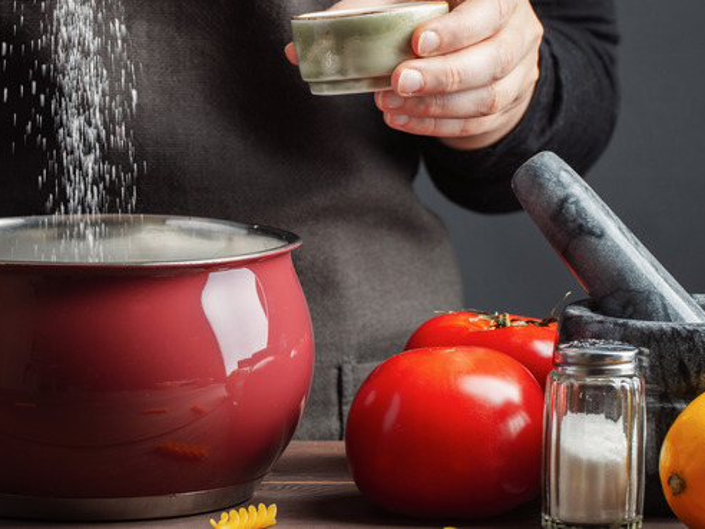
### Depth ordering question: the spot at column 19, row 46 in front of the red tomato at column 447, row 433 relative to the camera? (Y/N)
N

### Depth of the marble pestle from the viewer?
Roughly 910 mm from the viewpoint.

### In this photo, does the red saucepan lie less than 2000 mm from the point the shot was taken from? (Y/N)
Y

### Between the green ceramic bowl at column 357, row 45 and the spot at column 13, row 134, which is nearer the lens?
The green ceramic bowl at column 357, row 45 sits closer.

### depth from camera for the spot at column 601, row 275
The depth is 910 mm.

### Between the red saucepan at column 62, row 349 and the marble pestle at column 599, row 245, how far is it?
Around 240 mm.

